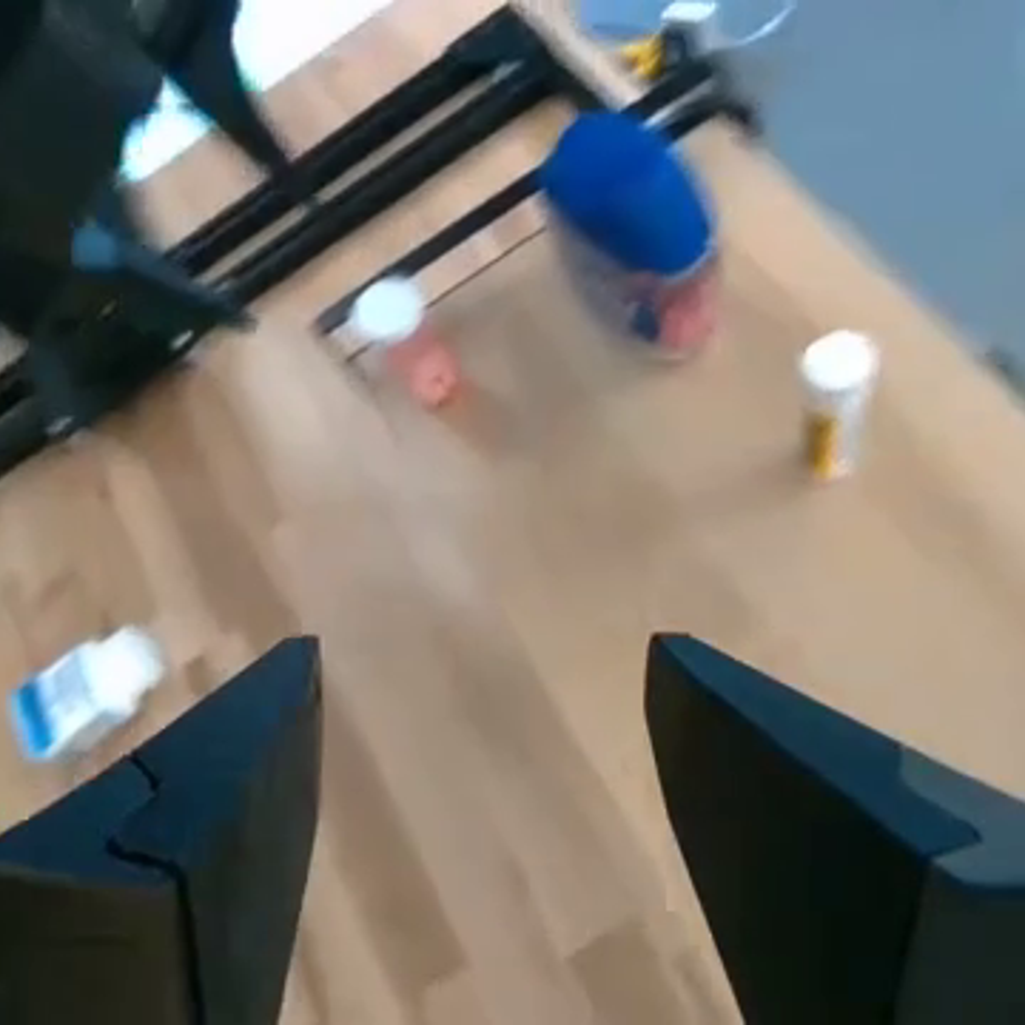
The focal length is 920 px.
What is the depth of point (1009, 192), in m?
1.385
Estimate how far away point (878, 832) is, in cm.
6.2
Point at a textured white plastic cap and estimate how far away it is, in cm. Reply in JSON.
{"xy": [388, 308], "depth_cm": 35.1}
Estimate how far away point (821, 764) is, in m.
0.072
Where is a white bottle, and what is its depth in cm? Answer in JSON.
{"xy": [81, 698], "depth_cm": 53.9}
